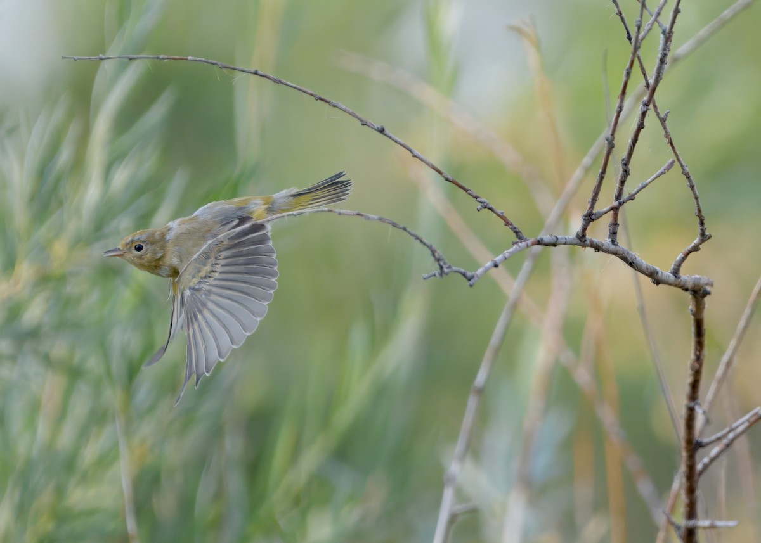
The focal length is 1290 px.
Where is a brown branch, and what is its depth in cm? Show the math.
Pixel: (325, 101)
Endpoints: (70, 59), (522, 237)
Apparent size = sqrt((522 - 70)^2 + (237 - 59)^2) = 486 px
Actual size: about 20.0 cm
Depth = focal length * actual size / apparent size = 1290 * 20.0 / 486 = 53.1 cm
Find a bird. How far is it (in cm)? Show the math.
Pixel: (221, 268)
Endpoints: (144, 365), (340, 172)
Apparent size = sqrt((340 - 144)^2 + (365 - 172)^2) = 275 px
Actual size: about 13.4 cm
Depth = focal length * actual size / apparent size = 1290 * 13.4 / 275 = 62.9 cm
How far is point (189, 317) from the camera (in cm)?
63.0
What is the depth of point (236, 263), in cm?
61.1
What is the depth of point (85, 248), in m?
0.868
